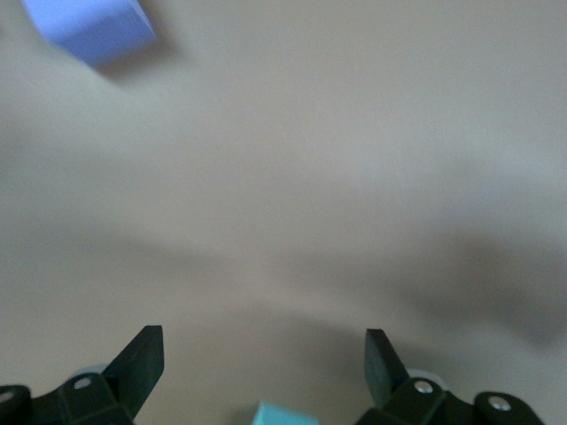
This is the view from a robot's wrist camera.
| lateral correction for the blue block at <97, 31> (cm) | 12.0 to the left |
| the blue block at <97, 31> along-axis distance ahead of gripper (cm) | 8.6 |
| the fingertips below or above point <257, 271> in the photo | below |
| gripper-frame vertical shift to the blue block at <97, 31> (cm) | 18.3 up |
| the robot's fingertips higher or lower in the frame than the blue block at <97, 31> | lower |
